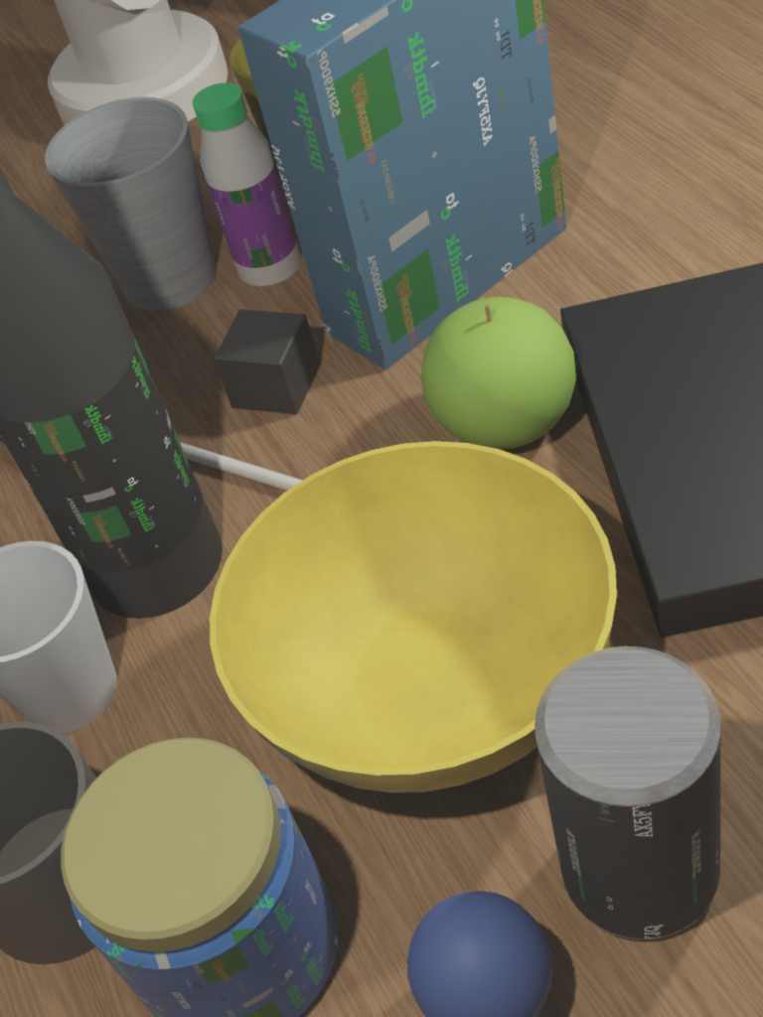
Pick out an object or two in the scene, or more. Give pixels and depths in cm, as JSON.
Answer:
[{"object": "cup", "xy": [142, 206], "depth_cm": 81.0}, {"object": "bowl", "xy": [410, 613], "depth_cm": 68.3}]

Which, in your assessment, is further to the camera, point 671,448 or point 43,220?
point 671,448

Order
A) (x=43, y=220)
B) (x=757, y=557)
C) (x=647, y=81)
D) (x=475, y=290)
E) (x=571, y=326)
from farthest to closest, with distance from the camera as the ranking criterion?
1. (x=647, y=81)
2. (x=475, y=290)
3. (x=571, y=326)
4. (x=757, y=557)
5. (x=43, y=220)

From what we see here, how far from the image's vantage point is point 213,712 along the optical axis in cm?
67.1

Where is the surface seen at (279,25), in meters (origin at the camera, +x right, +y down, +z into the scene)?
(-0.050, -0.240, 0.676)

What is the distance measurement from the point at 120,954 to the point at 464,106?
1.556 ft

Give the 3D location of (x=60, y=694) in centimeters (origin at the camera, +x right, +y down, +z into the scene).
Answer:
(-15.3, 8.9, 64.9)

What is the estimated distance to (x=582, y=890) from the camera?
1.782ft

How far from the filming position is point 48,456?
2.047 ft

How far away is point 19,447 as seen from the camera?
627mm

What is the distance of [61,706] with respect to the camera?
65.8cm

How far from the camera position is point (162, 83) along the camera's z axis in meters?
0.998

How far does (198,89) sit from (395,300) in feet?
1.084

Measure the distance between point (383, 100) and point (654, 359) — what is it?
196mm

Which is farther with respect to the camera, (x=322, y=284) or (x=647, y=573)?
(x=322, y=284)

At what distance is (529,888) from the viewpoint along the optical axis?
0.582 m

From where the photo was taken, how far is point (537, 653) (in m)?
0.648

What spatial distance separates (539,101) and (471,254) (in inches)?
3.73
